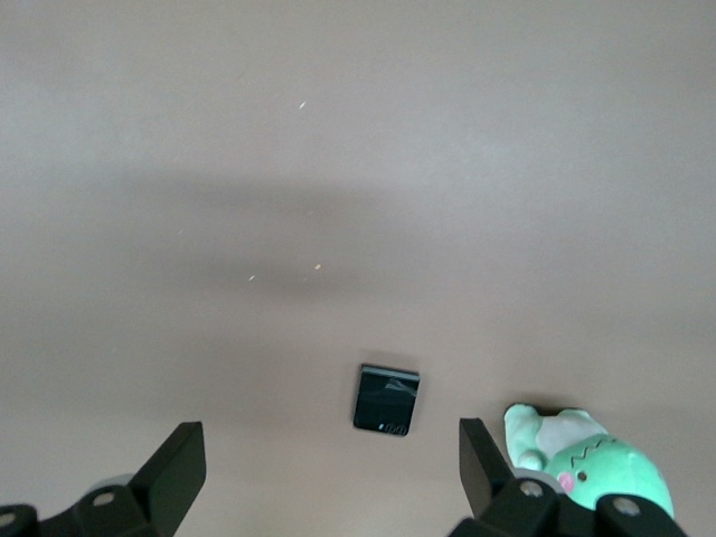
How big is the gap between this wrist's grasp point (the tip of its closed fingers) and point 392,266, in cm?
34.6

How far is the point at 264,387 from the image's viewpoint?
54.1 cm

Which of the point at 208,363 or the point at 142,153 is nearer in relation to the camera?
the point at 142,153

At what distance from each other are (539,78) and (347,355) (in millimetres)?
373

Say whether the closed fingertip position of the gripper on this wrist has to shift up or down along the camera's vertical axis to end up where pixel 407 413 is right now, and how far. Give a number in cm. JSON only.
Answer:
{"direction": "down", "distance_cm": 11.5}

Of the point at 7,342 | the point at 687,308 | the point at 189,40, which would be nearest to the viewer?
the point at 189,40

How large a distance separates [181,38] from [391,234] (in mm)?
309

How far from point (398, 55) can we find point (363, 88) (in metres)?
0.05

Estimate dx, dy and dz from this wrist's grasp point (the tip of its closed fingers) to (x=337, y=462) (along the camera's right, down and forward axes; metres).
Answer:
(-0.020, 0.189, 0.394)

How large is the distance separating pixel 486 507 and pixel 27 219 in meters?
0.60

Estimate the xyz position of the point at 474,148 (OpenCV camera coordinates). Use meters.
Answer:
(0.124, -0.132, 0.468)

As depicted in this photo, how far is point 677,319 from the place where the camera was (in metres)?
0.50

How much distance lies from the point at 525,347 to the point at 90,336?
53.6cm

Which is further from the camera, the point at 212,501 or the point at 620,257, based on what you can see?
the point at 212,501

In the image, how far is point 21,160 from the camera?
0.50 m

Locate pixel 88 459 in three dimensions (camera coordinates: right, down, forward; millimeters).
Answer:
(-365, 254, 576)

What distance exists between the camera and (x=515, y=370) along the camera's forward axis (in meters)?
0.52

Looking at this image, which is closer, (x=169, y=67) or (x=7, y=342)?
(x=169, y=67)

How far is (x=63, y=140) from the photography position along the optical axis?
0.49 m

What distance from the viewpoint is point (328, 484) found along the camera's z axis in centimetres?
56.5

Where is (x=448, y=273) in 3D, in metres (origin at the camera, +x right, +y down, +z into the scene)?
(0.100, 0.004, 0.498)

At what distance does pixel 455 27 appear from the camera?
44.4cm

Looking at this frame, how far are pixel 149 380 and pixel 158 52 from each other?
389mm

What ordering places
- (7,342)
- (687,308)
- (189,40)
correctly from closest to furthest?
(189,40) < (687,308) < (7,342)

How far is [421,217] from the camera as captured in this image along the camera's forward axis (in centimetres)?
48.6

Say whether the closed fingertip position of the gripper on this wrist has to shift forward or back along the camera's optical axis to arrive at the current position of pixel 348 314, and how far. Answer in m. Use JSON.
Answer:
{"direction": "forward", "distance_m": 0.352}

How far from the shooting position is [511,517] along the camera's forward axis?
0.307 ft
